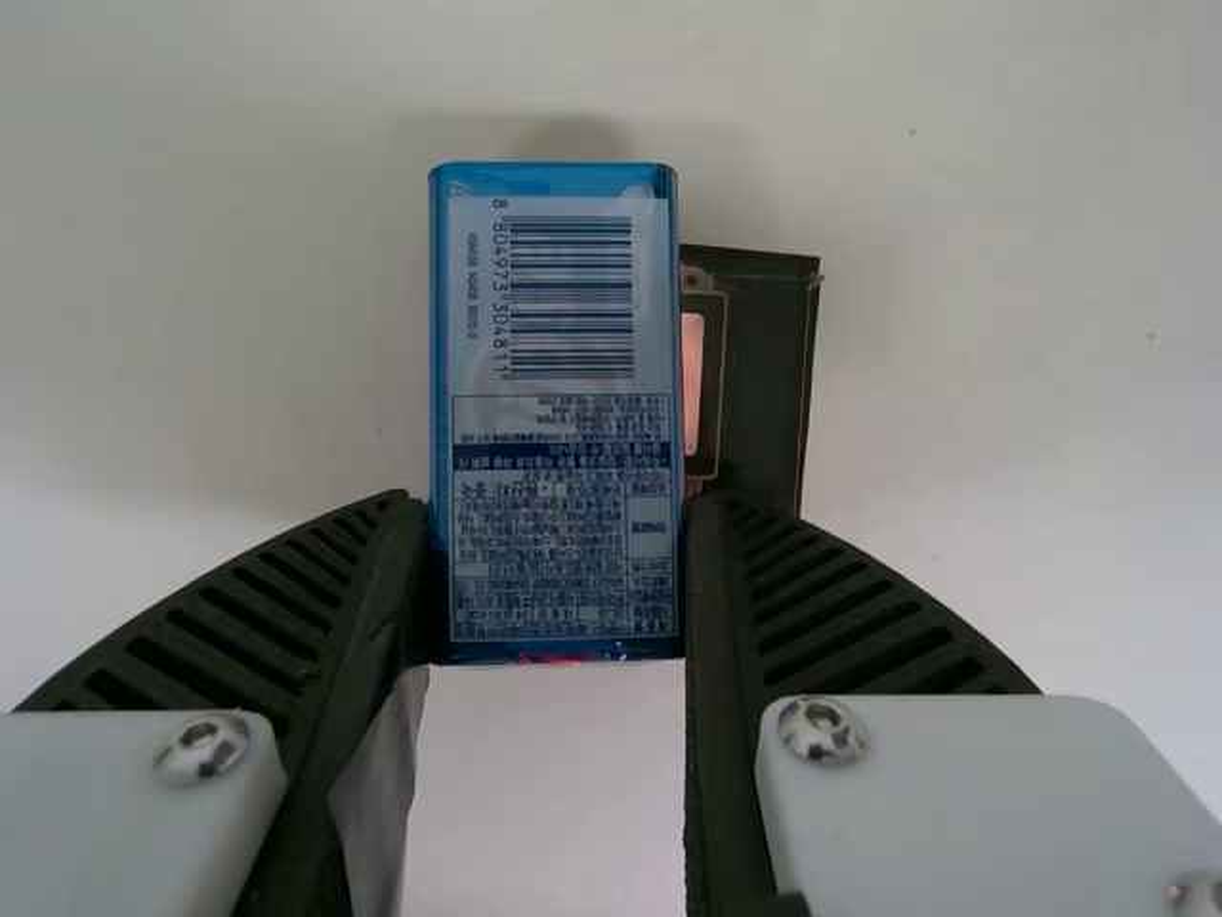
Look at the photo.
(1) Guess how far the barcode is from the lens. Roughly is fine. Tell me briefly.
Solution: About 115mm from the camera.
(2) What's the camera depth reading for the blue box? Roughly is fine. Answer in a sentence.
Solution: It's about 116mm away.
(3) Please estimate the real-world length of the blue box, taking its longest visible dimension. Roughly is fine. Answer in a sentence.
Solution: It's about 77mm long.
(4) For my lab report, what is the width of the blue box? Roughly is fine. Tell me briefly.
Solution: Approximately 39mm.
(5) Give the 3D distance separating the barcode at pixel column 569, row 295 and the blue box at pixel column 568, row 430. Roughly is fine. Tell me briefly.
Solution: Estimated: 21mm.
